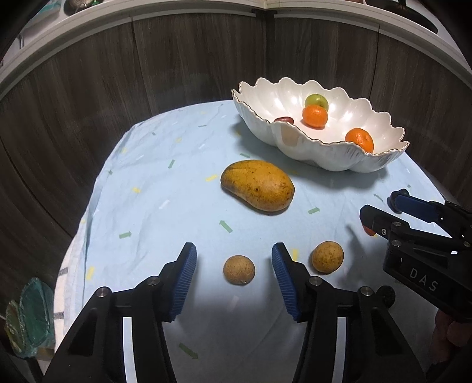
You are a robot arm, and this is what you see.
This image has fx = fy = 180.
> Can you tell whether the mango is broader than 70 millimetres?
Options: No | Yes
No
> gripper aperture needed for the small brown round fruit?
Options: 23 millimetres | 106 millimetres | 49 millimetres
23 millimetres
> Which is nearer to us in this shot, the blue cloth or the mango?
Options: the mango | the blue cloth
the mango
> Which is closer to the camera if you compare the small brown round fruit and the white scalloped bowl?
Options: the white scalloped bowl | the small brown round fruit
the small brown round fruit
